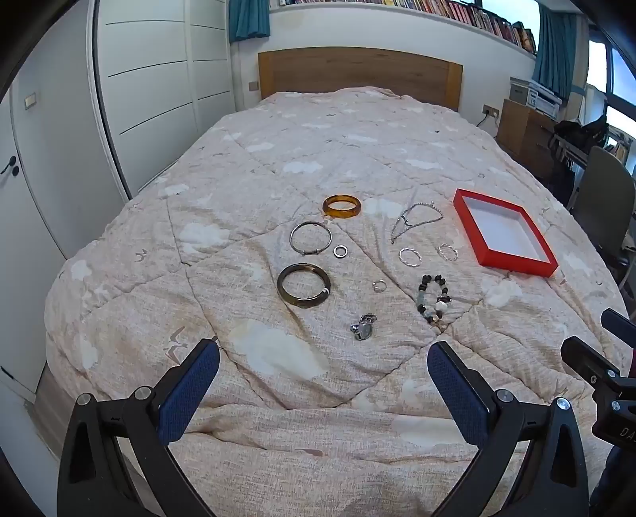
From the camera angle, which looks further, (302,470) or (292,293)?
(292,293)

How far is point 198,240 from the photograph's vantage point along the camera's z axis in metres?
0.408

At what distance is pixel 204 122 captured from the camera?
1.291 meters

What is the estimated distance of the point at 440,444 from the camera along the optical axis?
0.196 meters

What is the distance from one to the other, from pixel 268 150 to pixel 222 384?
708 mm

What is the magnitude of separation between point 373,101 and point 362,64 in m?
0.506

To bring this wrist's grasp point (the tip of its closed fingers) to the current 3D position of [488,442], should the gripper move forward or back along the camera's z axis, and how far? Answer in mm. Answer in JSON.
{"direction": "back", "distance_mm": 88}

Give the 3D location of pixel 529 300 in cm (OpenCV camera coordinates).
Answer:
(34.8, 4.9, 30.3)

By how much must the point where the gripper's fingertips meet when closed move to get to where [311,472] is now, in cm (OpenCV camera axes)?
(-1.1, 15.8, 4.6)

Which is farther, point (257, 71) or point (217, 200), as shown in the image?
point (257, 71)

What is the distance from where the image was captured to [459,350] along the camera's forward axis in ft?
0.887

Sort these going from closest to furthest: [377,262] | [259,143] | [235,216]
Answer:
[377,262]
[235,216]
[259,143]

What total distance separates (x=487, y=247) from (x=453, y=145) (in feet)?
2.562

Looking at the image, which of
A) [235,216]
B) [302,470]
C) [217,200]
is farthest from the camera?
[217,200]

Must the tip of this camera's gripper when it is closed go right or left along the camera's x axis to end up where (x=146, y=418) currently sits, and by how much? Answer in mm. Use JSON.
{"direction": "left", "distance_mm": 52}

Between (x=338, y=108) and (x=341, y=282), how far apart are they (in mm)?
1213

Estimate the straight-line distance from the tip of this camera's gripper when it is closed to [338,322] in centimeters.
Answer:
18.8

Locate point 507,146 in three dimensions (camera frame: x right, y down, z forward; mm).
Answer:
(1502, -1021, 1387)

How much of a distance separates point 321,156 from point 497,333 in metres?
0.630

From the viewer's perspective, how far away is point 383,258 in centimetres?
37.3

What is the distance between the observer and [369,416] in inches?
8.95

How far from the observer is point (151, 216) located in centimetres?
47.1

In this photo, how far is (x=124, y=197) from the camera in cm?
77.7

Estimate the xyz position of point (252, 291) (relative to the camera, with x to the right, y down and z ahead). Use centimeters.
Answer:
(-10.2, 3.0, 34.2)

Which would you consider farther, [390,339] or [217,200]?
[217,200]

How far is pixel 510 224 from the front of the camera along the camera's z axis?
456mm

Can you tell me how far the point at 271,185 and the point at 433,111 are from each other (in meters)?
1.259
